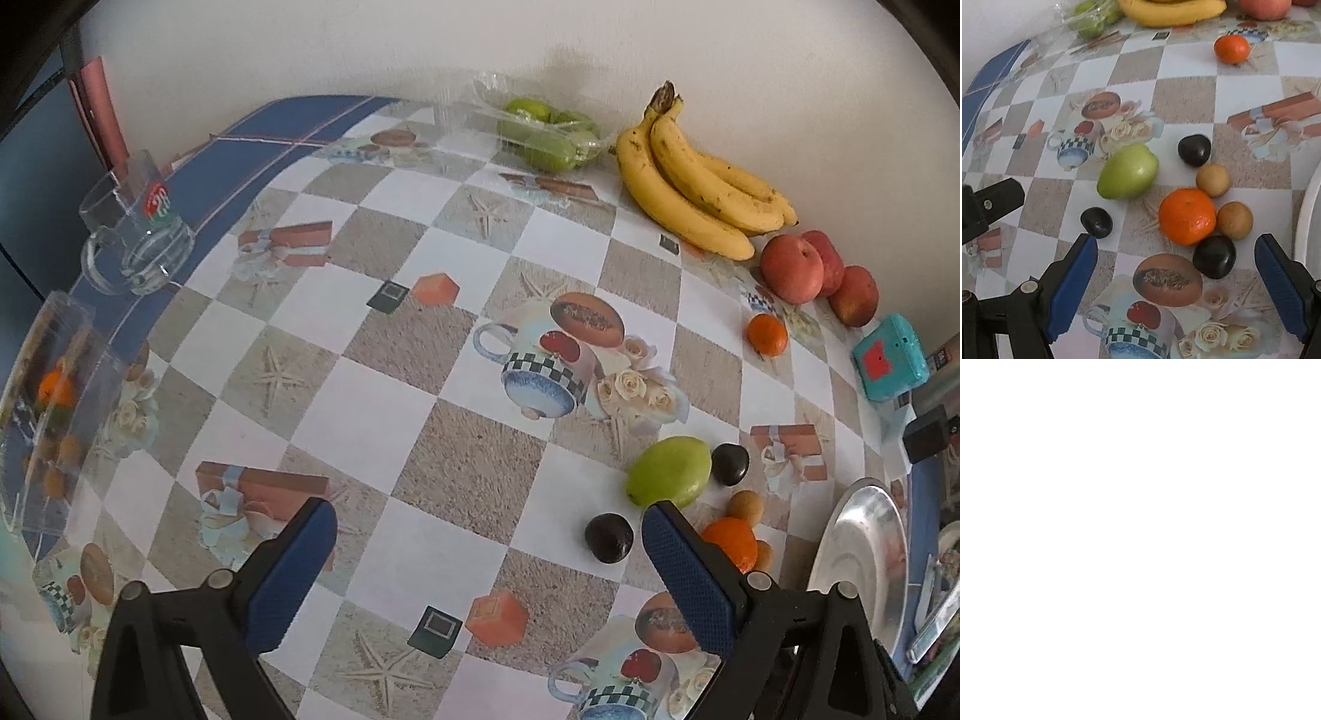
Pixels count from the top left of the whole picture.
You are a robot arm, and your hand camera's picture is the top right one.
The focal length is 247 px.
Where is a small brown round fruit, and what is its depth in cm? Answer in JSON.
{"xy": [1234, 220], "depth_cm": 15.6}
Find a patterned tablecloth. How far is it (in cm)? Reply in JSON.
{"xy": [1183, 97], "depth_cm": 24.2}
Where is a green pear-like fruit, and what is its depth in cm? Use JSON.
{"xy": [1127, 172], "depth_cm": 18.2}
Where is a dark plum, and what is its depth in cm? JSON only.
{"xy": [1214, 256], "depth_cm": 15.0}
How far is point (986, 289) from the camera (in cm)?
20.6
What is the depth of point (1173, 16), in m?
0.288
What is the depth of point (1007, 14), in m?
0.428
